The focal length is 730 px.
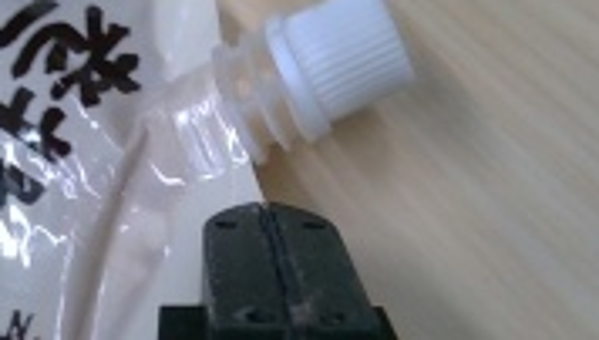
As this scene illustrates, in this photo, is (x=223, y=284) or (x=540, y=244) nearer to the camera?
(x=223, y=284)

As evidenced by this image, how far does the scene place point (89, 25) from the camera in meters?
0.136

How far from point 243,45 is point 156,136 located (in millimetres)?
22

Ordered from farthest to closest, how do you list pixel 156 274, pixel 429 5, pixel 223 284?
pixel 429 5 > pixel 156 274 > pixel 223 284

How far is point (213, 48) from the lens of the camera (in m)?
0.134

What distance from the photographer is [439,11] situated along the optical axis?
137mm

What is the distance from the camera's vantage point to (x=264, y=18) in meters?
0.140

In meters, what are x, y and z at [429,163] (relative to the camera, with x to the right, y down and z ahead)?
(0.021, -0.001, 0.128)

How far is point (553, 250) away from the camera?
122 millimetres

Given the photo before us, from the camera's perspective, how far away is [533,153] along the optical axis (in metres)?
0.127

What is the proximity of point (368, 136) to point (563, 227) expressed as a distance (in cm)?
3.4

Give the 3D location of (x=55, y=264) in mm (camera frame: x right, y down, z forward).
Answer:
(-43, 16, 123)

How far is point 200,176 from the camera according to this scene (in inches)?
4.88

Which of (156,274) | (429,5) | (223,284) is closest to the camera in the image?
(223,284)

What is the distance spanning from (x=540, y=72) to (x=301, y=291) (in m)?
0.072

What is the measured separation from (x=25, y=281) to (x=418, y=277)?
0.067m

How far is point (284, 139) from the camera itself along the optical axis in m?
0.127

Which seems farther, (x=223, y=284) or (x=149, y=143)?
(x=149, y=143)

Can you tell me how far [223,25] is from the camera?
14.0cm

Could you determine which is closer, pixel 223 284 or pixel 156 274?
pixel 223 284

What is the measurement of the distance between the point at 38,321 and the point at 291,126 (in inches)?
2.17

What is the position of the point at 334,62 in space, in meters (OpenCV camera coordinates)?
(0.005, -0.017, 0.122)

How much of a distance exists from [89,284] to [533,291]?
72mm
